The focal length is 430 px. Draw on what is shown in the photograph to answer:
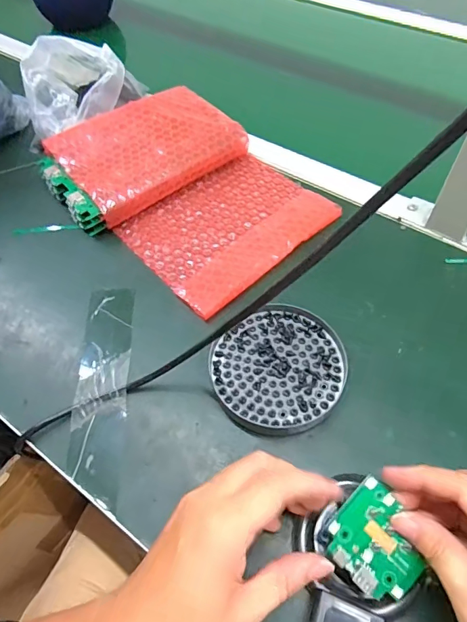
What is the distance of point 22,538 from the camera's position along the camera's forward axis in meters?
0.533

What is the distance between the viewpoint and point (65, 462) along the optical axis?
340mm

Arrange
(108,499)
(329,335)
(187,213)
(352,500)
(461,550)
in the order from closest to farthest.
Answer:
1. (461,550)
2. (352,500)
3. (108,499)
4. (329,335)
5. (187,213)

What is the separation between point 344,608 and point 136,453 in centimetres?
17.8

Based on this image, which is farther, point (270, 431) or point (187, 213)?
point (187, 213)

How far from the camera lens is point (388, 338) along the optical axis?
0.389 meters

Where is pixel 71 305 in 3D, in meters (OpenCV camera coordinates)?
(-0.161, -0.005, 0.424)

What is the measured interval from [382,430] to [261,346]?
12.0cm

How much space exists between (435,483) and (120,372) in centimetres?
25.7

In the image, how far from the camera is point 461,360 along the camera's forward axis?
0.371 m

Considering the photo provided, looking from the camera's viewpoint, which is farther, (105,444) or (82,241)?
(82,241)

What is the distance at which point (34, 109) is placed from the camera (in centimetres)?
51.4

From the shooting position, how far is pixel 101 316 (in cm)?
41.5

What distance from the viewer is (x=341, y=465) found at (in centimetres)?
33.2

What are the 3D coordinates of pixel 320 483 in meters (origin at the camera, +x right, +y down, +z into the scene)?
(0.052, 0.104, 0.256)

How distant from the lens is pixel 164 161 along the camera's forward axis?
0.481 meters

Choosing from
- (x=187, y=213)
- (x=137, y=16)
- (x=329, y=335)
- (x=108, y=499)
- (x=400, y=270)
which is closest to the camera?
(x=108, y=499)

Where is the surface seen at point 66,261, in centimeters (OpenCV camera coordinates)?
(-17.6, -5.3, 45.2)

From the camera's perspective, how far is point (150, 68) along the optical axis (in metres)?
0.879

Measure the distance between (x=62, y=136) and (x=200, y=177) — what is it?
0.536 feet

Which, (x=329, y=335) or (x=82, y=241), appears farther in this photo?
(x=82, y=241)

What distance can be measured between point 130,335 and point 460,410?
0.291m

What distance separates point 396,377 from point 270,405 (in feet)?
0.368
